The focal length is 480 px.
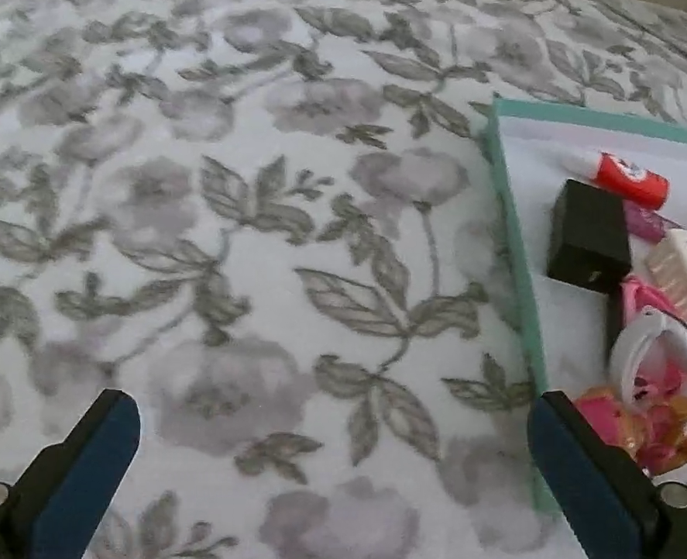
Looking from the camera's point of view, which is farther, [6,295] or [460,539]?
[6,295]

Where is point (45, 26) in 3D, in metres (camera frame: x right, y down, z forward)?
(-0.314, -0.264, 0.378)

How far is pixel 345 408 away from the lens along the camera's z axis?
20.9 cm

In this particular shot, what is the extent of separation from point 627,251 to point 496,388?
98mm

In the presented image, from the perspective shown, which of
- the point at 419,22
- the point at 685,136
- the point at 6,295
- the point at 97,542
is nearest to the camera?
the point at 97,542

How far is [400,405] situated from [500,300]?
0.076m

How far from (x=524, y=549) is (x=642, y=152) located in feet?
0.900

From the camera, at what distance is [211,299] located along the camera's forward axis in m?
0.234

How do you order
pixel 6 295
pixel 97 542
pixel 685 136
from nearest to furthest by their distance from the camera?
1. pixel 97 542
2. pixel 6 295
3. pixel 685 136

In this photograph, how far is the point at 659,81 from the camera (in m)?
0.332

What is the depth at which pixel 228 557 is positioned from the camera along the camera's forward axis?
17.5cm

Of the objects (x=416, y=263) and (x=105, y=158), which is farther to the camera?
(x=105, y=158)

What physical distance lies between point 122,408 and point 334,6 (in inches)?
15.02

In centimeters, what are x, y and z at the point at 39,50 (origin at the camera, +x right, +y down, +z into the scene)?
(-29.5, -22.0, 35.4)

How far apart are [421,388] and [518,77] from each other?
0.251 meters

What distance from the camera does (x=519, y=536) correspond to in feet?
0.588

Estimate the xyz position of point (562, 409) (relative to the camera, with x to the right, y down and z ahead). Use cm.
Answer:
(4.9, 2.9, 9.6)

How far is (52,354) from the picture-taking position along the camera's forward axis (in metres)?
0.215

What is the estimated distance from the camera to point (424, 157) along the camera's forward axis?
281 millimetres

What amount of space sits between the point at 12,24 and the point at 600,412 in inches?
24.92

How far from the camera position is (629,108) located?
1.043 ft

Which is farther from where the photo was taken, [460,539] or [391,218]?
[391,218]

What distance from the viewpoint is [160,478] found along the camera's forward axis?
0.623 feet
